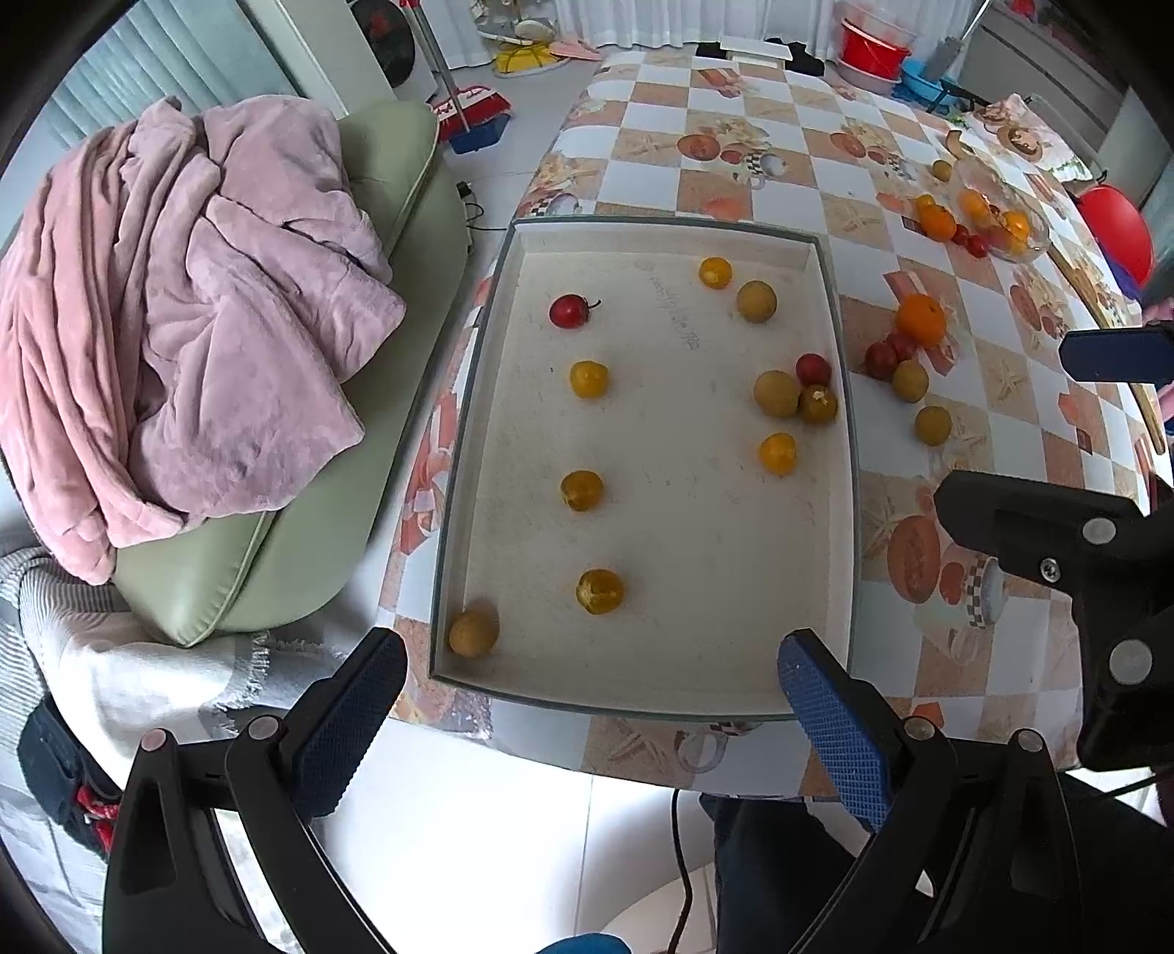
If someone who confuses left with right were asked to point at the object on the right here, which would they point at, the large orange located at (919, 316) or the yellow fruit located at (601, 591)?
The yellow fruit.
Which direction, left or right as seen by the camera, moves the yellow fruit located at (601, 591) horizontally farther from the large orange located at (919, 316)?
Left.
